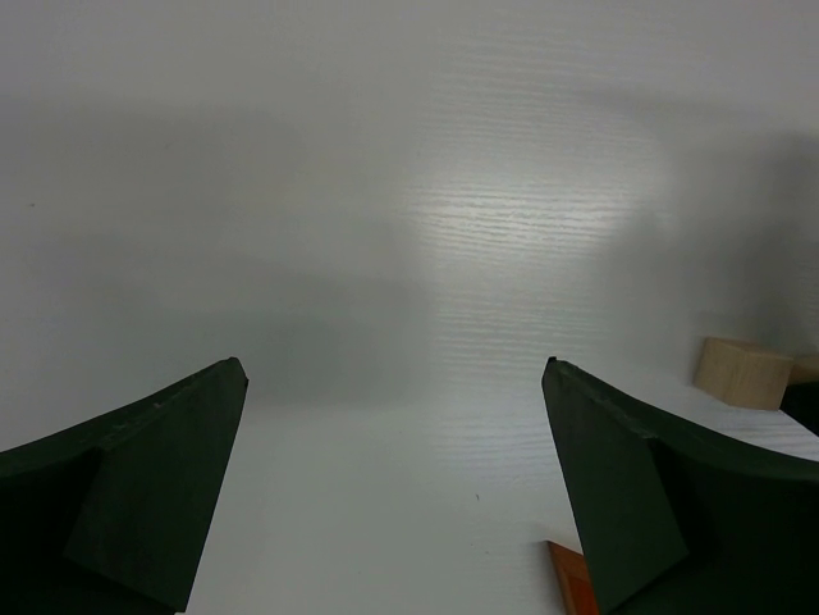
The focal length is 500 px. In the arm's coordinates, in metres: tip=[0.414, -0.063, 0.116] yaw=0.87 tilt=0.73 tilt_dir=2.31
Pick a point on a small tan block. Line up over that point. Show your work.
Small tan block: at (744, 374)
Spot straight below the gripper: (375, 314)
Error right in the picture ≈ 0.183 m
Error up in the picture ≈ -0.031 m
Picture right, in the arm's axes = (cos(yaw), sin(yaw)) = (cos(0.87), sin(0.87)) = (0.645, 0.764)
Picture up, in the arm's axes = (-sin(yaw), cos(yaw)) = (-0.764, 0.645)
Move = error right × picture right + error up × picture up = 0.183 × (0.645, 0.764) + (-0.031) × (-0.764, 0.645) = (0.142, 0.120) m
Goal = tip + move = (0.414, -0.063) + (0.142, 0.120) = (0.556, 0.057) m
Distance to move = √(0.142² + 0.120²) = 0.186 m
Lined up to begin with (within 0.02 m)? 0.186 ≥ 0.02, so no
